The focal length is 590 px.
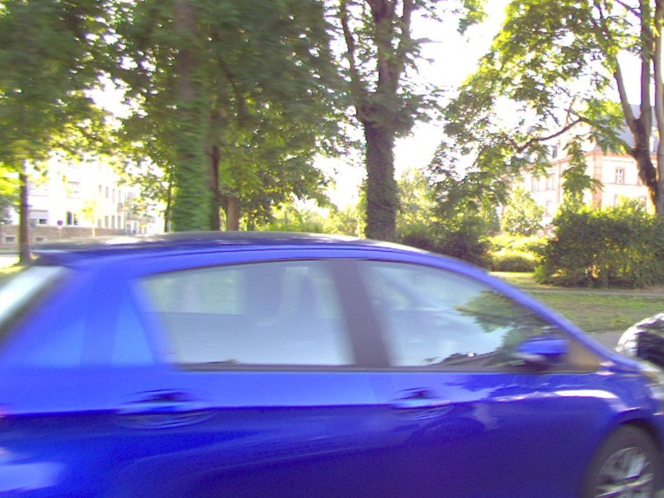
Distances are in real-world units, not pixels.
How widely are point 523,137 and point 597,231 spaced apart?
8007 mm

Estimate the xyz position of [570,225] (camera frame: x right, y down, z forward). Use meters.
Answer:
(7.92, -0.77, 18.78)

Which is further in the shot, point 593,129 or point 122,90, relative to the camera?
point 593,129

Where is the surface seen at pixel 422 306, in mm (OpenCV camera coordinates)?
(625, 383, 4056)

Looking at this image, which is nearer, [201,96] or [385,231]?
[201,96]

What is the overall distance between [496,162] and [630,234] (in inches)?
236

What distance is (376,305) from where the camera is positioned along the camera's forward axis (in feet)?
8.35

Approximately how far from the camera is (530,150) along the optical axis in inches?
817

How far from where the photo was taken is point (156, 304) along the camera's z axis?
84.6 inches

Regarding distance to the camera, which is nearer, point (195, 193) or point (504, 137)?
point (195, 193)

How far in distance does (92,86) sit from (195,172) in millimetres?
2603

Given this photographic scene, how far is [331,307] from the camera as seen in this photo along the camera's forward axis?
2.33 meters

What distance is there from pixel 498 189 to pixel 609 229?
4.54 metres

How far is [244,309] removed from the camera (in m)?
3.06

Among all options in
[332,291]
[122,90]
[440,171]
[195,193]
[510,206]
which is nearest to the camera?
[332,291]

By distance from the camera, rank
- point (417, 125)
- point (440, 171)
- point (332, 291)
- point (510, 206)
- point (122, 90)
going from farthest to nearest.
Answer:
point (510, 206) → point (440, 171) → point (417, 125) → point (122, 90) → point (332, 291)

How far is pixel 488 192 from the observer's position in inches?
831

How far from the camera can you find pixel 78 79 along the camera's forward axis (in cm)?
778

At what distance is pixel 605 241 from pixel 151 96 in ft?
46.3

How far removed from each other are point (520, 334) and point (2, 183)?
47.8 feet

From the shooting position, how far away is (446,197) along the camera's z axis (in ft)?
72.2

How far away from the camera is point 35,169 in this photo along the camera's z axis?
3880 centimetres

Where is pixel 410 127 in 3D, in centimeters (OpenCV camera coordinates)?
(192, -283, 1434)
